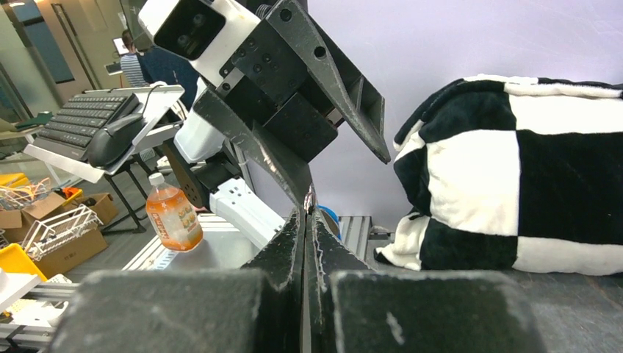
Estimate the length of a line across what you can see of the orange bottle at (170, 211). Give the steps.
Physical size ~ 20.4 cm
Edge pixels: (150, 175), (191, 249)
Size in the image = sqrt((191 - 150)**2 + (249 - 175)**2) = 85 px
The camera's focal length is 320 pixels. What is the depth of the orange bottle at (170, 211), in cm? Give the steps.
Depth = focal length * physical size / size in the image = 320 * 20.4 / 85 = 76.8 cm
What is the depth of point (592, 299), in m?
0.484
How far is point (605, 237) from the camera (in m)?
0.428
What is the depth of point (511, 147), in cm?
46.2
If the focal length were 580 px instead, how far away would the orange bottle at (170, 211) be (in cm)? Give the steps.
Depth = focal length * physical size / size in the image = 580 * 20.4 / 85 = 139.2 cm
